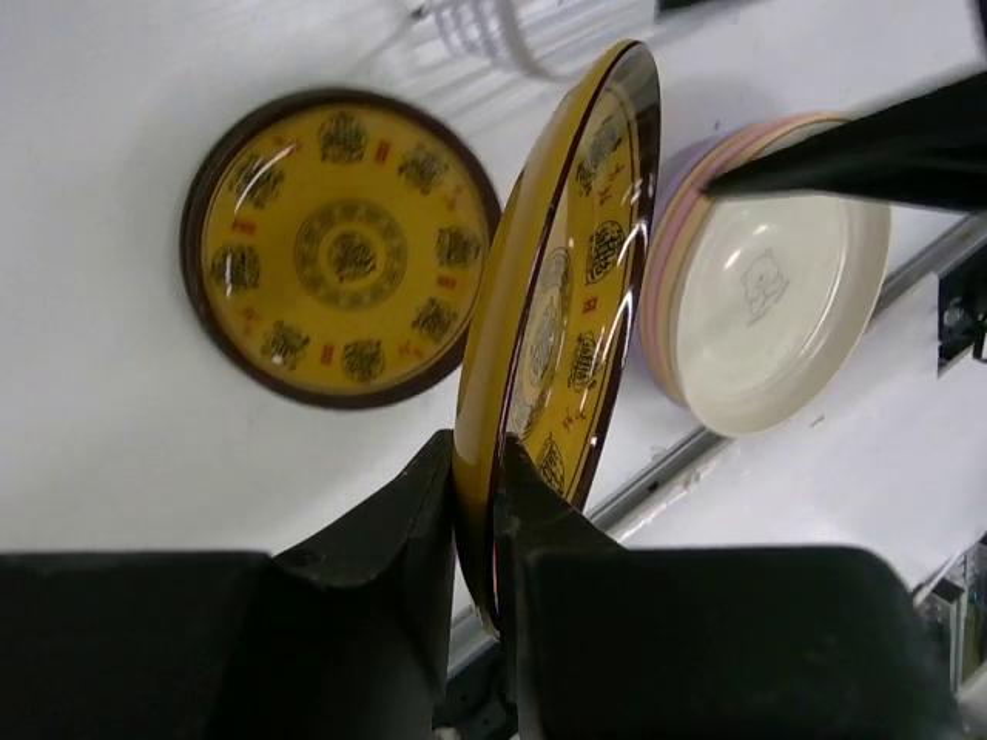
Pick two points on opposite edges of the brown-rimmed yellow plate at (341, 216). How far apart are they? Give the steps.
Actual span ≈ 14.6 cm
Opposite edges: (293, 397), (373, 94)
Apparent span = sqrt((373 - 293)^2 + (397 - 94)^2) = 313 px
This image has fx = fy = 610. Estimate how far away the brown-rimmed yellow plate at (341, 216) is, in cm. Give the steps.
Depth = focal length * actual span / apparent span = 610 * 14.6 / 313 = 28.5 cm
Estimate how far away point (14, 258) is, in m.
0.242
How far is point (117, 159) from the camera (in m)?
0.246
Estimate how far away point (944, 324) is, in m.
0.584
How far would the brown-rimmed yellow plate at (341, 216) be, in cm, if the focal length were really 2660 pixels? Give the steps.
Depth = focal length * actual span / apparent span = 2660 * 14.6 / 313 = 124.1 cm
